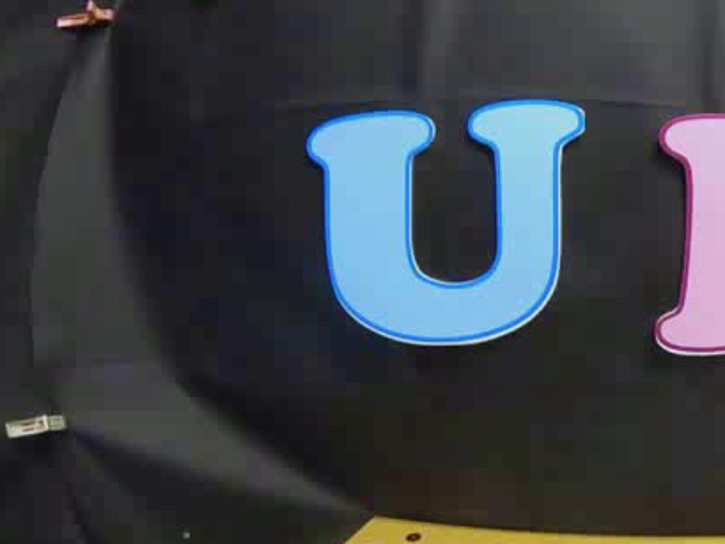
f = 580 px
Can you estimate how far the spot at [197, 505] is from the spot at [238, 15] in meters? 0.824 m
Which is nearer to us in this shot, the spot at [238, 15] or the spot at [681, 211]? the spot at [681, 211]
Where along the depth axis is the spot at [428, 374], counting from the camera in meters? 0.682 m
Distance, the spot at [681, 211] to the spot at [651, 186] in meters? 0.044 m
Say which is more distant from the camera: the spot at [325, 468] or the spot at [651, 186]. the spot at [325, 468]
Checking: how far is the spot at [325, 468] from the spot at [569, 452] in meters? 0.358 m
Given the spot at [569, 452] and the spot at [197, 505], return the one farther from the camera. the spot at [197, 505]
